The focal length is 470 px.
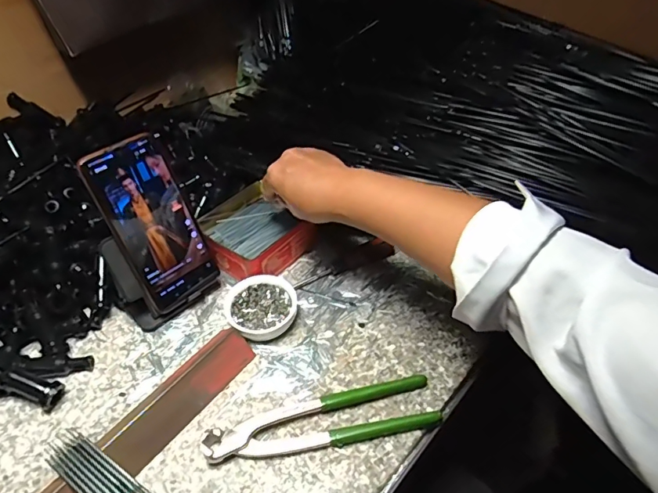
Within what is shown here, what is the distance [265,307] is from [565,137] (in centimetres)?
36.4

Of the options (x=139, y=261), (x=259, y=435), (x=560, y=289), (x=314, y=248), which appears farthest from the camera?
(x=314, y=248)

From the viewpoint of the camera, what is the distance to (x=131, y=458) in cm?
38.4

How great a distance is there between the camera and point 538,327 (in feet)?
1.04

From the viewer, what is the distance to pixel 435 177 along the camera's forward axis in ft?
1.77

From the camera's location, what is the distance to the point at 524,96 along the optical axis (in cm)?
52.6

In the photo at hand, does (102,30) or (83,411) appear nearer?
(83,411)

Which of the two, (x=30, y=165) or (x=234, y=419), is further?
(x=30, y=165)

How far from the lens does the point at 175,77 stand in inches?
27.68

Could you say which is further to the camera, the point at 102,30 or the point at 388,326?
the point at 102,30

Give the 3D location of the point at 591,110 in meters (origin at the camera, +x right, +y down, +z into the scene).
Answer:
(0.276, -0.143, 0.495)

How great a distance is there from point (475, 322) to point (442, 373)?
0.11 meters

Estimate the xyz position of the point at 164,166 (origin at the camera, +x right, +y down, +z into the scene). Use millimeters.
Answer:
(-161, -78, 460)

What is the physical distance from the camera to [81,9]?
52.6 centimetres

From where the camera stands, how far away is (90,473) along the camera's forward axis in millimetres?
354

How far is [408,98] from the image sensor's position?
58.0cm

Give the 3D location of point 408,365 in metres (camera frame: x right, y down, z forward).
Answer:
(0.076, 0.115, 0.453)

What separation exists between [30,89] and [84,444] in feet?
1.51

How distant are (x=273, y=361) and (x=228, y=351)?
0.147 ft

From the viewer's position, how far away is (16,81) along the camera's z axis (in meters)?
0.58

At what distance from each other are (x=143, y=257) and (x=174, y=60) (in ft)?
1.17

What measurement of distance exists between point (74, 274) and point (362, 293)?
30.3cm

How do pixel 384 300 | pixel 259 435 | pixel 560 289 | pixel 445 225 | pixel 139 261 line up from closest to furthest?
pixel 560 289, pixel 445 225, pixel 259 435, pixel 139 261, pixel 384 300
